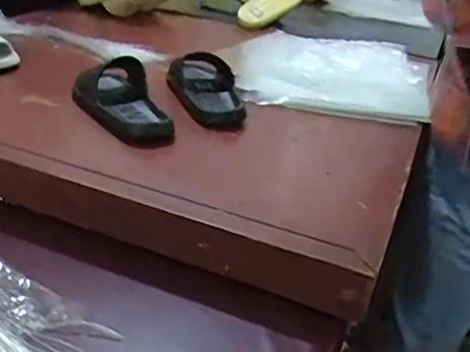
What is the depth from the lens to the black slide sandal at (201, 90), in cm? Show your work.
Opposite edges: (182, 55), (238, 129)
Physical span across the view ≈ 15.6 cm
Apparent span = √((238 - 182)² + (129 - 55)²) = 93 px
Focal length ≈ 560 px
Distance from the camera = focal length × physical span / apparent span = 560 × 15.6 / 93 = 93.9 cm
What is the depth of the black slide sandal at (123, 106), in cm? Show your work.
Opposite edges: (112, 59), (159, 146)
Physical span across the view ≈ 15.2 cm
Apparent span = √((159 - 112)² + (146 - 59)²) = 99 px
Distance from the camera = focal length × physical span / apparent span = 560 × 15.2 / 99 = 86.0 cm
